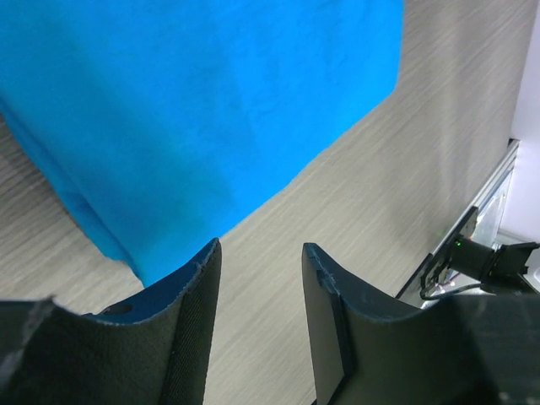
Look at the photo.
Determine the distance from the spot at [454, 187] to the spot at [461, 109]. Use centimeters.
around 14 cm

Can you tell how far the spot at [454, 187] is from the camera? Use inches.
around 21 in

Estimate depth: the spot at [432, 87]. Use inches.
around 14 in

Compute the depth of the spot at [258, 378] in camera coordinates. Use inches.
around 13 in

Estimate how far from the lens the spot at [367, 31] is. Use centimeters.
around 21 cm

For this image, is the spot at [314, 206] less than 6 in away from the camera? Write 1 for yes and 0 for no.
0

